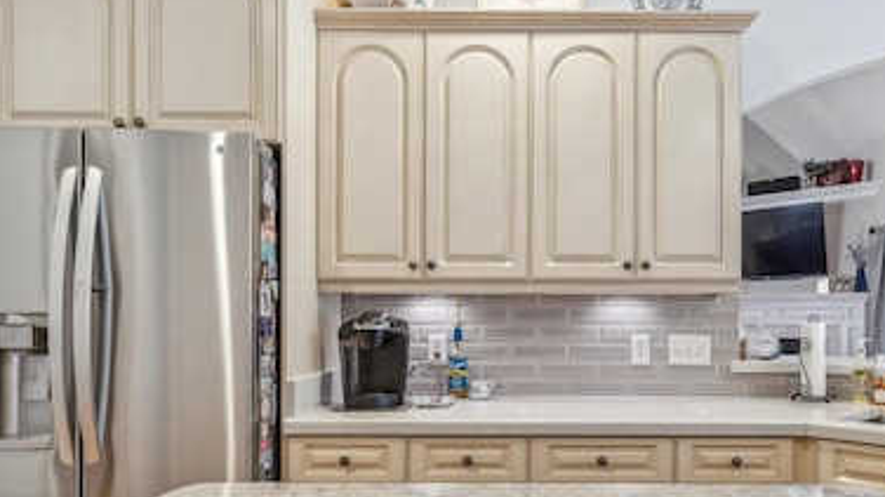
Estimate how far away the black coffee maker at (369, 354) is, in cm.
243.0
